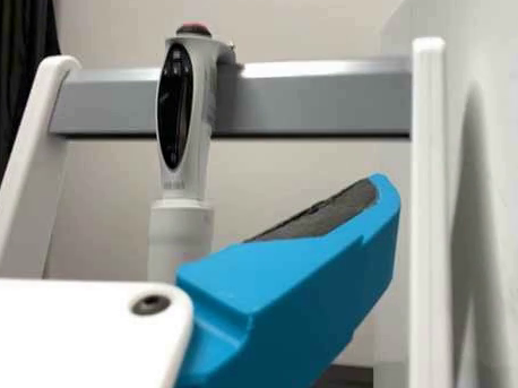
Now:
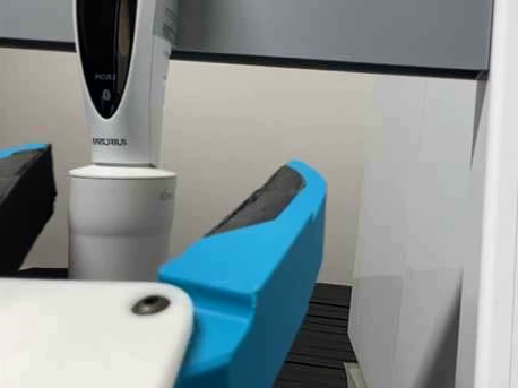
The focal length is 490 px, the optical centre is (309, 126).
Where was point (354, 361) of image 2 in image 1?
out of view
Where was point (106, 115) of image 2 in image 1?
[172, 169]
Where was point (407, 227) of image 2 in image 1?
[404, 279]
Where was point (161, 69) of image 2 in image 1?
[206, 143]
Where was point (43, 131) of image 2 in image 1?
[102, 234]
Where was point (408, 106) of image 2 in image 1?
[399, 179]
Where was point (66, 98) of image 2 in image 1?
[123, 203]
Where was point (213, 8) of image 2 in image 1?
[238, 105]
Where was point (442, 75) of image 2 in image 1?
[386, 138]
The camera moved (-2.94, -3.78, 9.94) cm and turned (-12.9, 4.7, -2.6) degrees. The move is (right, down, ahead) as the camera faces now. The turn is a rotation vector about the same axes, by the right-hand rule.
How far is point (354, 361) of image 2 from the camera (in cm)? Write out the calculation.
Match in image 1: out of view, so can't triangulate
Depth by eye ≈ 54.5 cm
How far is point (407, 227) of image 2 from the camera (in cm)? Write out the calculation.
Match in image 1: (404, 279)
Lens distortion: small
With the camera's turn undone = (404, 279) rotated by (12.9, -4.7, 2.6) degrees = (355, 166)
Disparity in y = 166 - 227 = -61 px
Pixels from centre = 166 - 126 = 40 px
Depth = (focal length × move down - pixels from centre × move ahead) / disparity = (490 × (-3.78) - 40 × 9.94) / (-61) = (-1852.2 - 397.6) / (-61) = -2249.8 / (-61) = 36.9 cm
